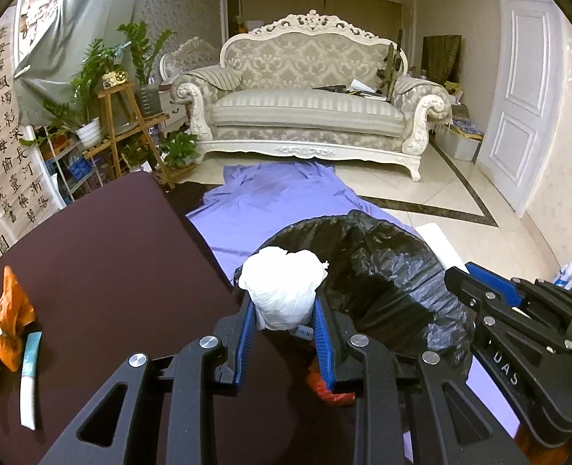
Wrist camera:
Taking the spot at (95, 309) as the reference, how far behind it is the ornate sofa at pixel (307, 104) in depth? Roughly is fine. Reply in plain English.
Seen from the camera, the ornate sofa at pixel (307, 104) lies further off than the spot at (95, 309) by about 1146 mm.

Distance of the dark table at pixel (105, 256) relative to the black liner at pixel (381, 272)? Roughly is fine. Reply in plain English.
The distance of the black liner at pixel (381, 272) from the dark table at pixel (105, 256) is about 330 mm.

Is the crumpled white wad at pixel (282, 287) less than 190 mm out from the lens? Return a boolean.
True

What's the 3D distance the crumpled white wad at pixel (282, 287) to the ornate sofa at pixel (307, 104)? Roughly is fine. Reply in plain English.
The straight-line distance between the crumpled white wad at pixel (282, 287) and the ornate sofa at pixel (307, 104) is 1426 mm.

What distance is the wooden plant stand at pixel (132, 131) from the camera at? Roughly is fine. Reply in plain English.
The photo places the wooden plant stand at pixel (132, 131) at a depth of 1026 mm.

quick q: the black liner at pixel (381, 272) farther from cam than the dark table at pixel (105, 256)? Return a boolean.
True

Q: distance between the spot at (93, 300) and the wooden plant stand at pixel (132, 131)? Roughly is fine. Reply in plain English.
The spot at (93, 300) and the wooden plant stand at pixel (132, 131) are 1271 mm apart.

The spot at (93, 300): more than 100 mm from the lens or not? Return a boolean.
True

